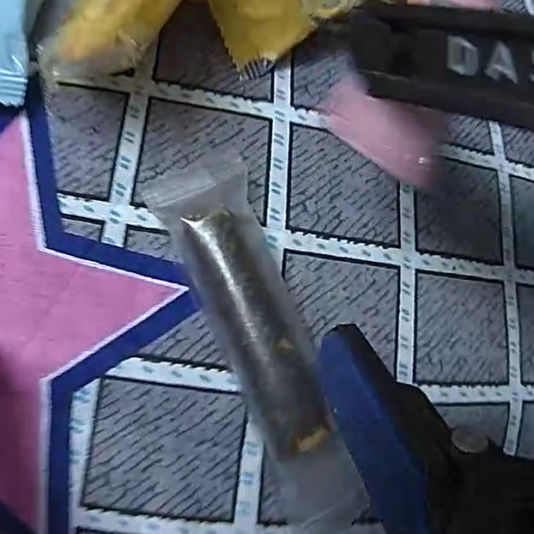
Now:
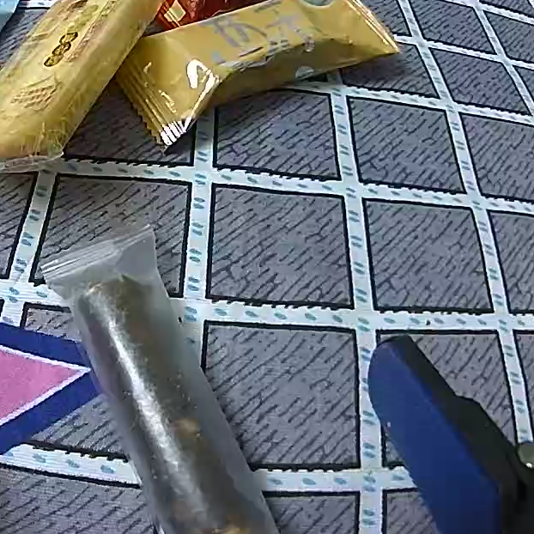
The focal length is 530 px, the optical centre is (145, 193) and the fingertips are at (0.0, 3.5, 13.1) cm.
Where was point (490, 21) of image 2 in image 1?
out of view
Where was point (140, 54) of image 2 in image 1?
out of view
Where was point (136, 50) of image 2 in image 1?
out of view
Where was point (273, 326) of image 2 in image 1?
[337, 258]
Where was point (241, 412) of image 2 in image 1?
[310, 331]
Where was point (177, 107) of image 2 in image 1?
[261, 42]
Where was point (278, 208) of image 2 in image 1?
[344, 150]
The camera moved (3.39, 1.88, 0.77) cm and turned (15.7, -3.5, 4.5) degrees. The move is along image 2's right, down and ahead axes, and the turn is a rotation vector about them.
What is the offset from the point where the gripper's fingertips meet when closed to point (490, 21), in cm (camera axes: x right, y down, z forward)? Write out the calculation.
Match in image 1: out of view, so can't triangulate
Depth by eye ~ 19.6 cm
Right of the camera ~ 15.9 cm
Down from the camera ~ -7.9 cm
Offset = (right, down, depth) - fingertips = (15.9, -7.9, 19.6) - (0.0, 3.5, 13.1) = (15.9, -11.4, 6.5) cm
Between the fingers? no
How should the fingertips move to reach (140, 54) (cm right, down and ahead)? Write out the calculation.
Match in image 1: out of view, so can't triangulate
Depth by eye ~ 15.5 cm
Right of the camera = (x - centre x) * depth / focal length = (140 - 145) * 15.5 / 530 = -0.1 cm
Down from the camera = (y - centre y) * depth / focal length = (54 - 193) * 15.5 / 530 = -4.1 cm
Offset = (right, down, depth) - fingertips = (-0.1, -4.1, 15.5) - (0.0, 3.5, 13.1) = (-0.1, -7.6, 2.4) cm
Between the fingers? no
